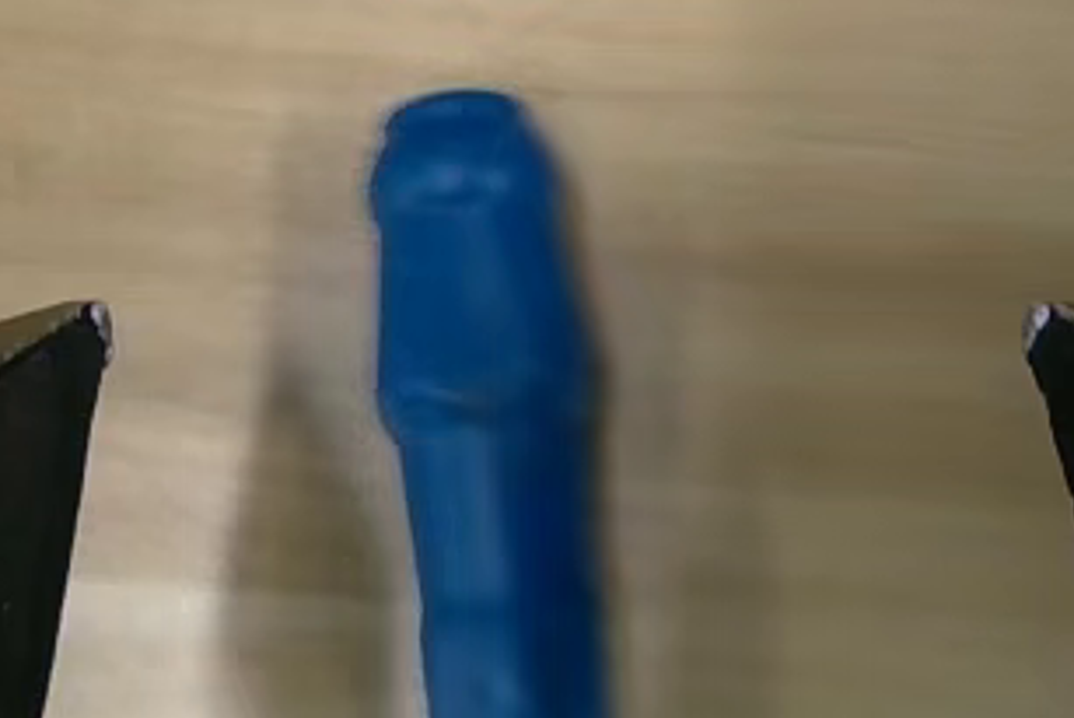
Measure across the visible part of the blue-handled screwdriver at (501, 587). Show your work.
True size: about 1.8 cm
Edge pixels: (416, 595), (600, 578)
Size in pixels = sqrt((600 - 416)^2 + (595 - 578)^2) = 185 px
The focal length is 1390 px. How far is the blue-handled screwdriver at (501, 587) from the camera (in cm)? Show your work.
Distance from the camera = focal length * true size / size in pixels = 1390 * 1.8 / 185 = 13.5 cm
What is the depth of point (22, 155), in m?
0.15
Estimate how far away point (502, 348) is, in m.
0.13
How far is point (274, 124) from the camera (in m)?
0.15
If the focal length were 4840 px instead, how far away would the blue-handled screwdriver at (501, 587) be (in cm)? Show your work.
Distance from the camera = focal length * true size / size in pixels = 4840 * 1.8 / 185 = 47.1 cm
